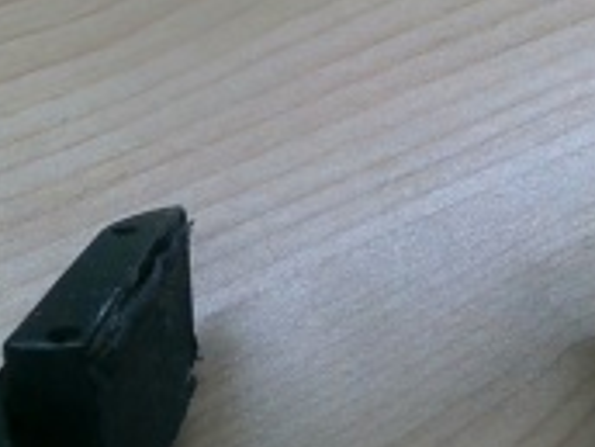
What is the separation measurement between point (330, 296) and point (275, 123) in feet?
0.110

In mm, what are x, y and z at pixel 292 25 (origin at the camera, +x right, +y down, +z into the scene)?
(-1, -36, 139)

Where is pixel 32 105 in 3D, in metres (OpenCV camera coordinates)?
(-0.046, -0.021, 0.133)

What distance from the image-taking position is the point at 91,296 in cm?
7.4

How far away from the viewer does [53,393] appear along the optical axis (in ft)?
0.219

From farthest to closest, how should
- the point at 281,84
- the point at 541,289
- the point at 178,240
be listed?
the point at 281,84, the point at 541,289, the point at 178,240

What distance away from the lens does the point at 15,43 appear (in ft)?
0.460

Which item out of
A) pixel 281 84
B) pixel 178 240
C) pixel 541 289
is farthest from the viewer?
pixel 281 84

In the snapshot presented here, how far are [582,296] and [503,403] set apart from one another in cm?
2.1

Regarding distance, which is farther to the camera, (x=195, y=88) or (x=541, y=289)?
(x=195, y=88)

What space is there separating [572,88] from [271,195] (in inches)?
2.20

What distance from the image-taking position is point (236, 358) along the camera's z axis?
0.108m

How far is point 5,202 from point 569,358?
90mm

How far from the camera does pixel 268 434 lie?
10.3 centimetres

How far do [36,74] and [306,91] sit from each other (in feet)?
0.159

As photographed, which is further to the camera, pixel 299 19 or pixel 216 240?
pixel 299 19

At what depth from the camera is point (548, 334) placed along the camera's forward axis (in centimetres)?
10.7

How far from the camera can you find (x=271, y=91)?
132 millimetres

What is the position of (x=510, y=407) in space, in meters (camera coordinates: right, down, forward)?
(0.029, 0.025, 0.102)

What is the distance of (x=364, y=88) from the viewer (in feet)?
0.429

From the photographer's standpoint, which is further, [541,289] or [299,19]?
[299,19]

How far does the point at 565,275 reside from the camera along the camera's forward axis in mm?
111
